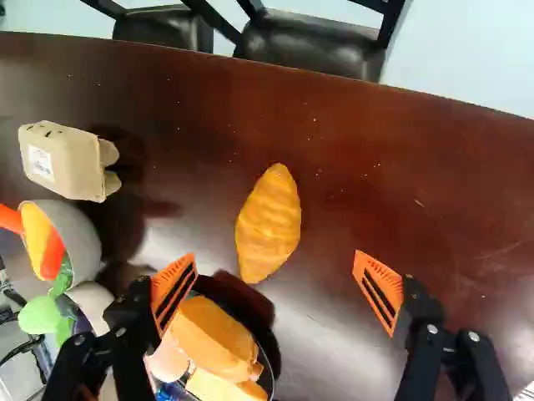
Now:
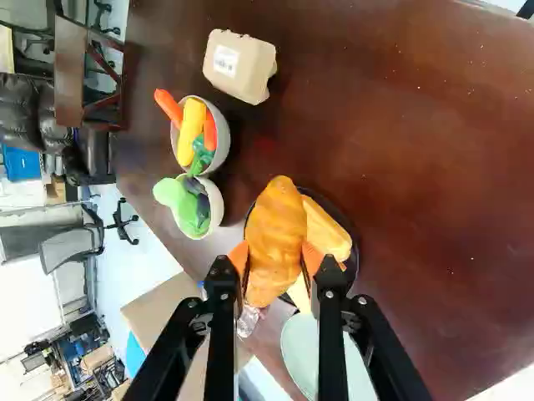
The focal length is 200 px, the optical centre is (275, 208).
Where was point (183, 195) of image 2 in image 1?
[59, 318]
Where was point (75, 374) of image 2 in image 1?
out of view
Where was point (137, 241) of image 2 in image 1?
hidden
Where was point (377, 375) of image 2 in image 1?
on the gripper
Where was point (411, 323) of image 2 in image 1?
out of view
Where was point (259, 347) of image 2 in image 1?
out of view
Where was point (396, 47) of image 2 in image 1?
[228, 125]
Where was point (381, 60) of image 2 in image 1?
[218, 141]
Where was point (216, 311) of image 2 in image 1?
on the gripper
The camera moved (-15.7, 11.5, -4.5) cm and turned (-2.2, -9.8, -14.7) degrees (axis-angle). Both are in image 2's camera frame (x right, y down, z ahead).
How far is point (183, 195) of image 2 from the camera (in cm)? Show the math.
In image 1: (59, 318)
Lens distortion: too large to triangulate
Depth ≈ 46.7 cm
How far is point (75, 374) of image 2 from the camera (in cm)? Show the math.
In image 1: out of view, so can't triangulate
Depth ≈ 436.9 cm
